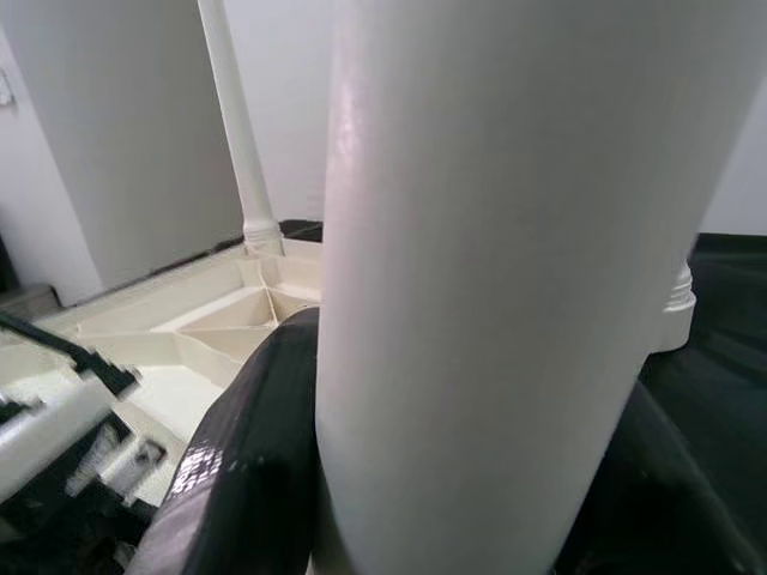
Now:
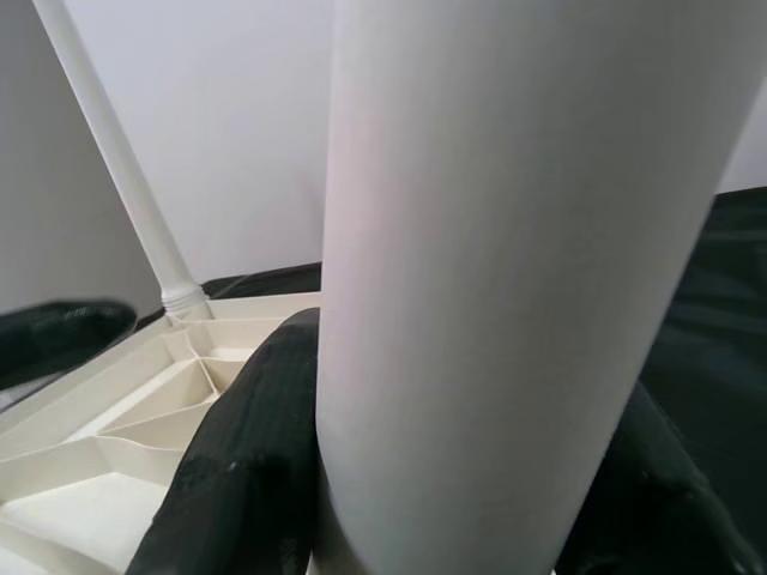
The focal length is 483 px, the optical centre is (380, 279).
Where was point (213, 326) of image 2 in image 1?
[282, 262]
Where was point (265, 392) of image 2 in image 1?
on the gripper
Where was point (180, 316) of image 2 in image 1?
[256, 247]
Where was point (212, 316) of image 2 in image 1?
[283, 253]
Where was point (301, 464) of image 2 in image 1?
on the gripper
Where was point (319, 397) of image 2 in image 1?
on the gripper
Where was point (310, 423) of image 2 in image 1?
on the gripper
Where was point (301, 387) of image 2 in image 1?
on the gripper
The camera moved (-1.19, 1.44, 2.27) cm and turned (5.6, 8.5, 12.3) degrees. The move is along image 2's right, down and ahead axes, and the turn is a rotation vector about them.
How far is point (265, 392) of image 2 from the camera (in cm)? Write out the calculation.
In image 1: it moves with the camera, so can't triangulate
Estimated depth: about 6.3 cm
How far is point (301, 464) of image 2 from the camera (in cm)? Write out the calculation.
In image 1: it moves with the camera, so can't triangulate
Estimated depth: about 5.7 cm
